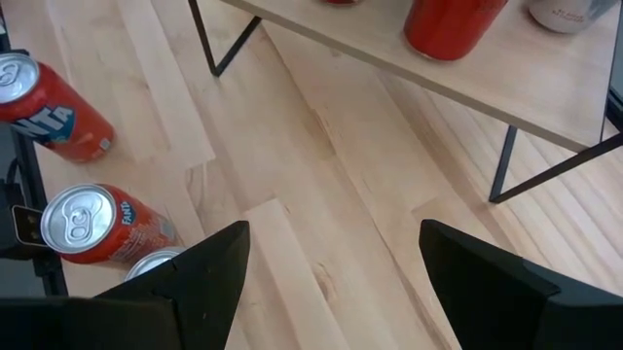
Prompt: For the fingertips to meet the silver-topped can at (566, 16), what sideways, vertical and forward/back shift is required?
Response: Estimate: 221 mm to the right, 93 mm up and 223 mm forward.

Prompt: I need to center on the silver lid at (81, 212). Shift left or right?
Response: I'm going with left.

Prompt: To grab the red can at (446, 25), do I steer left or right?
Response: Right, no doubt.

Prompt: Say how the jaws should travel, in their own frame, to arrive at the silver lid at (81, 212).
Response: In the end effector's own frame, reaching the silver lid at (81, 212) takes a move of 188 mm to the left, 55 mm down and 121 mm forward.

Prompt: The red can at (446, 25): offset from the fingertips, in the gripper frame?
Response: In the end effector's own frame, reaching the red can at (446, 25) takes a move of 97 mm to the right, 80 mm up and 180 mm forward.

